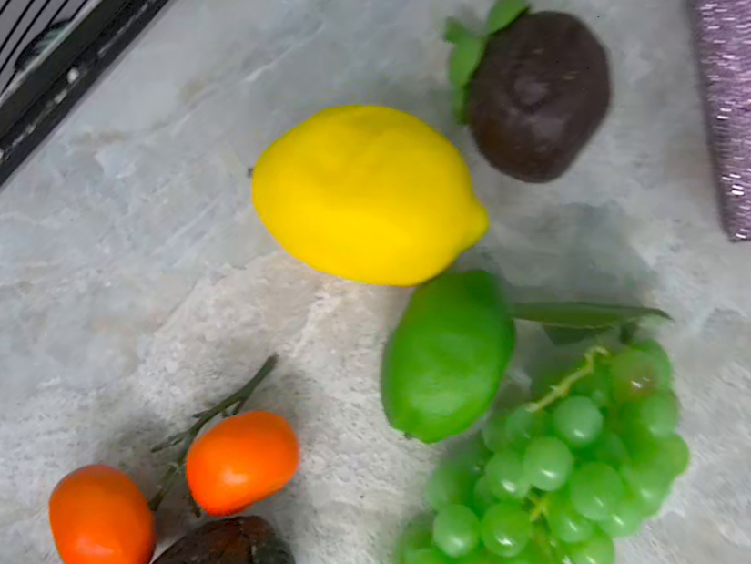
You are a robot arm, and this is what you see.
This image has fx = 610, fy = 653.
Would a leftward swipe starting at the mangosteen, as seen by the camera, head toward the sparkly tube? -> No
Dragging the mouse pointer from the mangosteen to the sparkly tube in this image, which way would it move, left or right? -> Right
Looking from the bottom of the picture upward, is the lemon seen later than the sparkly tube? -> No
